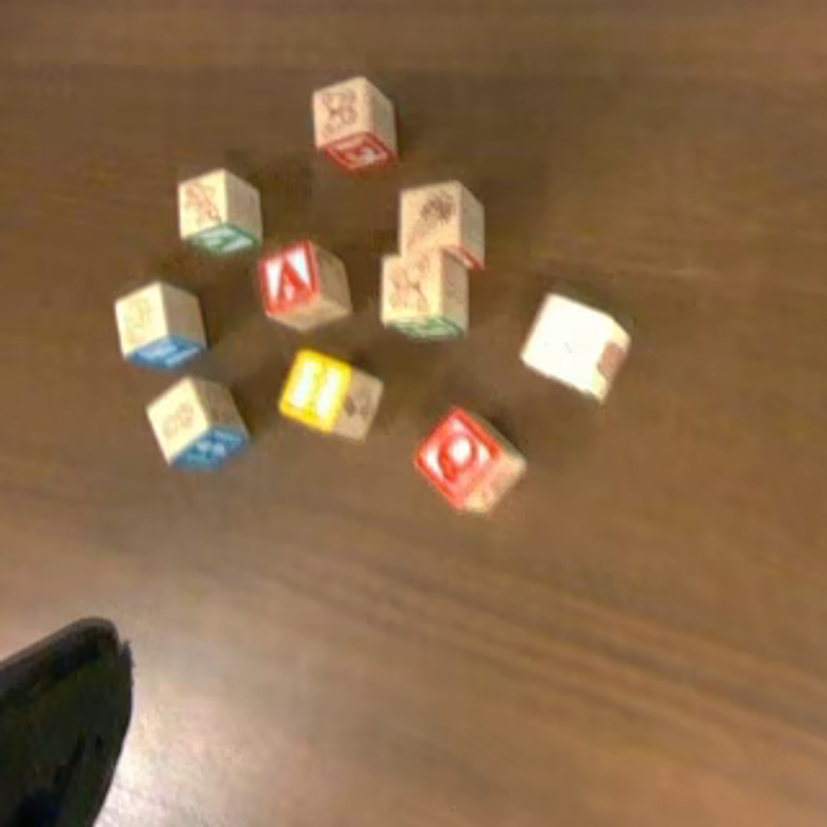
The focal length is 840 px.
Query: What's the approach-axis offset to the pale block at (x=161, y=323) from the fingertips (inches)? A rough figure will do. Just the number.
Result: 12
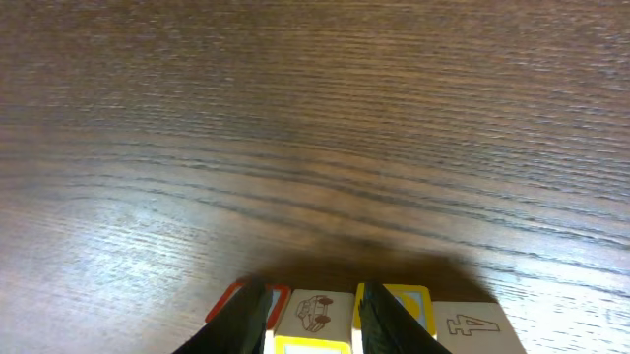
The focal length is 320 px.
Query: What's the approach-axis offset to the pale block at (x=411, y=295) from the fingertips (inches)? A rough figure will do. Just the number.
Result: 1
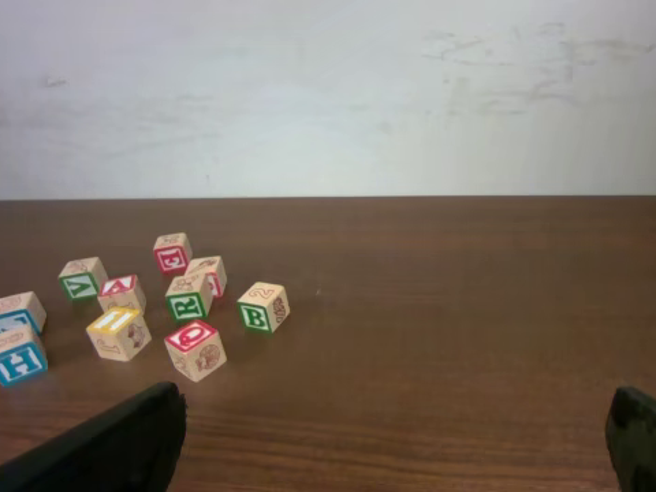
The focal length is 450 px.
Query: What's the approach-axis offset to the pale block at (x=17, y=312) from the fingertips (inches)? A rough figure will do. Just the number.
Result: 10
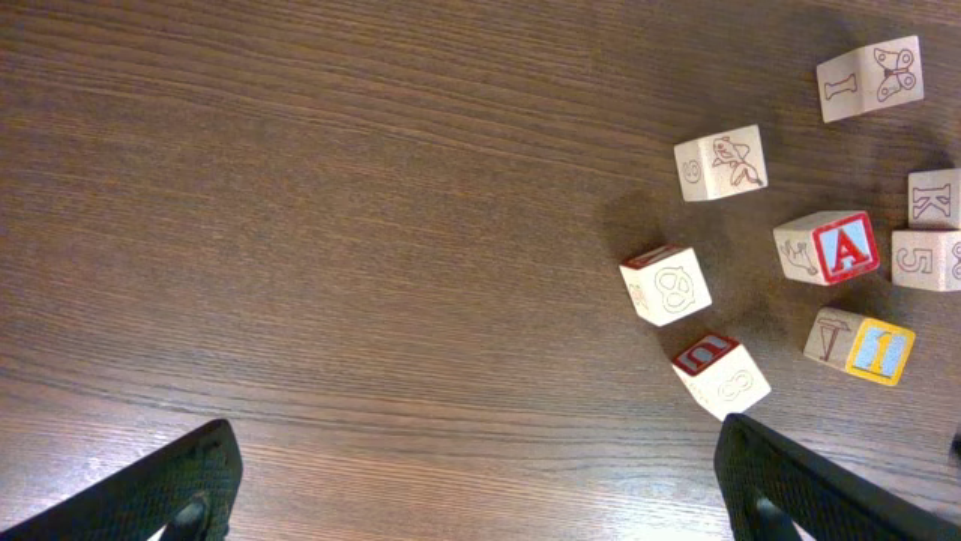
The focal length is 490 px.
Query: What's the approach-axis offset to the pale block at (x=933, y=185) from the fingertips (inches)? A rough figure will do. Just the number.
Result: 7
